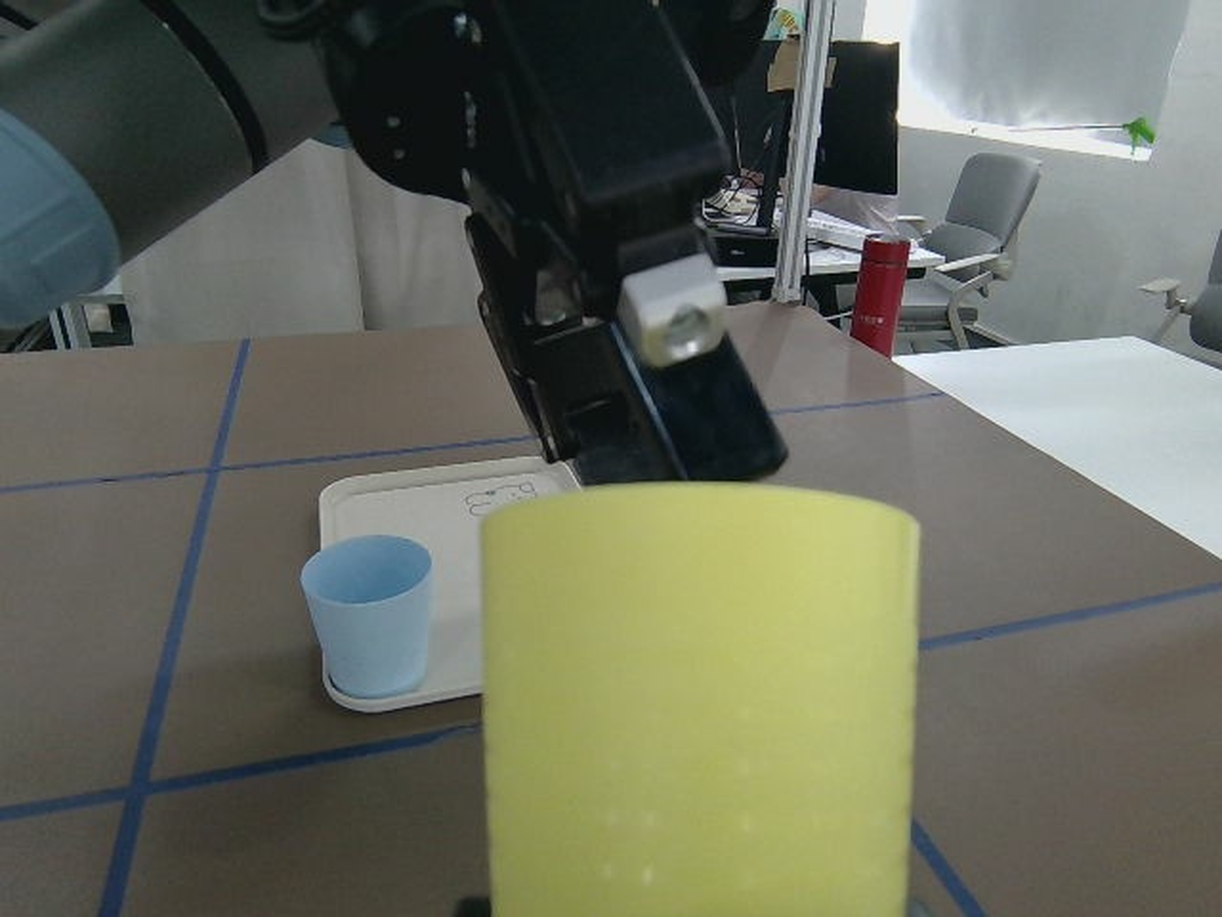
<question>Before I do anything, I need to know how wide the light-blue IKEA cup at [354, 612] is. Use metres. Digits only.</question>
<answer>0.067</answer>
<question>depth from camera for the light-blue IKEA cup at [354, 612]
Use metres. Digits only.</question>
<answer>0.504</answer>
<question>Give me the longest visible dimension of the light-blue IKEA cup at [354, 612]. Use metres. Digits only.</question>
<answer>0.099</answer>
